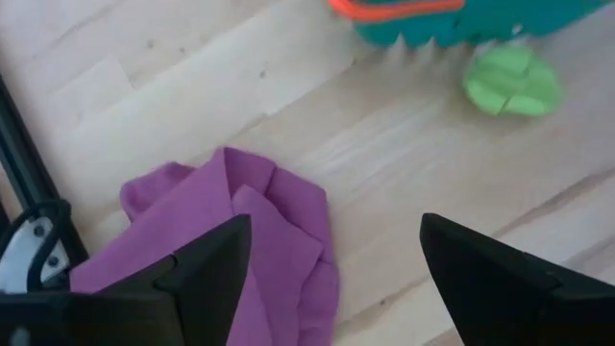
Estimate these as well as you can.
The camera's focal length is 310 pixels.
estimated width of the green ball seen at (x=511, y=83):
6.9 cm
